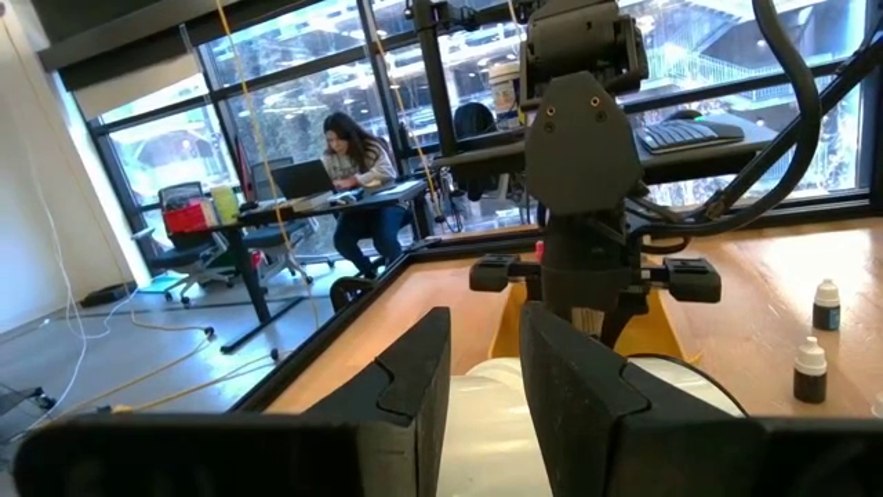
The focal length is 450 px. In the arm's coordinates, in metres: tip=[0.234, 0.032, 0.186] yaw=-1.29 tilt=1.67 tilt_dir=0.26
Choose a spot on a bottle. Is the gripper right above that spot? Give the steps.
Bottle: at (810, 365)
Where the gripper would land: below the image
Gap right in the image ≈ 0.251 m
Gap up in the image ≈ 0.215 m
Image right, in the arm's axes = (cos(yaw), sin(yaw)) = (cos(-1.29), sin(-1.29)) = (0.277, -0.961)
Image up, in the arm's axes = (-sin(yaw), cos(yaw)) = (0.961, 0.277)
Move = gap right × image right + gap up × image up = 0.251 × (0.277, -0.961) + 0.215 × (0.961, 0.277) = (0.276, -0.182) m
New position = tip + move = (0.234, 0.032) + (0.276, -0.182) = (0.510, -0.150) m
Distance to move = √(0.276² + (-0.182)²) = 0.331 m
Lined up (within 0.02 m)? 0.331 ≥ 0.02, so no
